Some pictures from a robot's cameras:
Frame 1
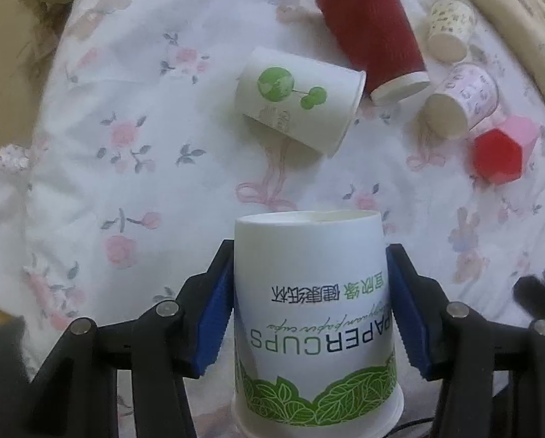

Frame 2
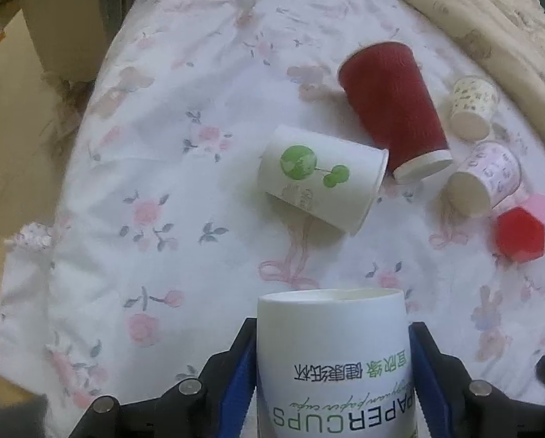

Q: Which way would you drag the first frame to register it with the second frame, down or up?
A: down
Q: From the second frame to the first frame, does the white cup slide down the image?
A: no
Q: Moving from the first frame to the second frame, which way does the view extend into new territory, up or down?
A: up
